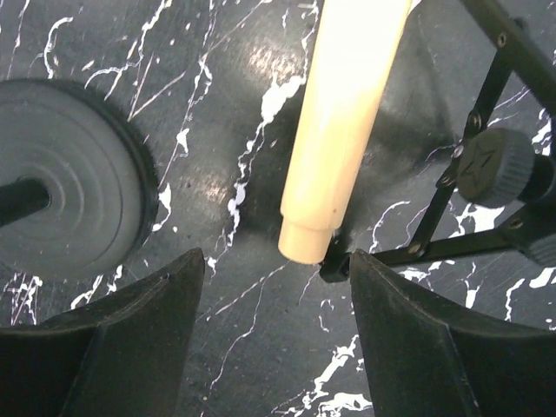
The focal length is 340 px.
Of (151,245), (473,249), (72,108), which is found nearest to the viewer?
(473,249)

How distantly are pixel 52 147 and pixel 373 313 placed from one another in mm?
164

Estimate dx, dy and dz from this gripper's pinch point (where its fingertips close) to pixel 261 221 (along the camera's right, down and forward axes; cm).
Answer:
(-0.8, -1.5, 3.9)

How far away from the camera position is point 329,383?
0.221 meters

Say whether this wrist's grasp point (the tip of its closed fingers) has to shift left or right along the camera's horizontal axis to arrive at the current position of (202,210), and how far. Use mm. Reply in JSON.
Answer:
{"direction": "left", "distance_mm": 40}

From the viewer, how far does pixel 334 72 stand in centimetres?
13.4

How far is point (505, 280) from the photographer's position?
0.629 ft

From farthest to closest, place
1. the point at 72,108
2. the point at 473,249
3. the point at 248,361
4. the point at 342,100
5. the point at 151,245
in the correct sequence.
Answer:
the point at 248,361 > the point at 151,245 > the point at 72,108 > the point at 342,100 > the point at 473,249

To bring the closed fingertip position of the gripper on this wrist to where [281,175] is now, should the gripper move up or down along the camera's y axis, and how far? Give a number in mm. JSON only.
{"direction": "up", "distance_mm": 39}

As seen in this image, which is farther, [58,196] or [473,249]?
[58,196]

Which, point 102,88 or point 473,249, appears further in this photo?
point 102,88

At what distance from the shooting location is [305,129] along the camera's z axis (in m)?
0.147

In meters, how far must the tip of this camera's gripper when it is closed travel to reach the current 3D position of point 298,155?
0.046

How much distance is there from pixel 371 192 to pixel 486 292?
0.092 metres

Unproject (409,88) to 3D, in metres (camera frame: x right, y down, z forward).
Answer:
(0.063, -0.060, 0.163)

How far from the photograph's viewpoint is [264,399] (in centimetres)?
22.9

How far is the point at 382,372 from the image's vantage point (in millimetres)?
101

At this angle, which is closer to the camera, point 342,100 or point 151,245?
point 342,100

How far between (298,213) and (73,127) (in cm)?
11.5

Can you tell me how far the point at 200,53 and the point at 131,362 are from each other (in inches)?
5.53

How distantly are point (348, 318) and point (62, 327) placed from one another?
170 millimetres

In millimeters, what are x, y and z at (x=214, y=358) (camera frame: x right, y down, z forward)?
(-42, 95, 220)

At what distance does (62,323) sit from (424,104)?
0.550 feet

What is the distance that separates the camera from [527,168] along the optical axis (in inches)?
3.46

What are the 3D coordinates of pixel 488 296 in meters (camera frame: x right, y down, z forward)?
(0.122, 0.049, 0.196)

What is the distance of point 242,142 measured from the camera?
175 millimetres

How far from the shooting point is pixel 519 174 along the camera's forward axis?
0.088m
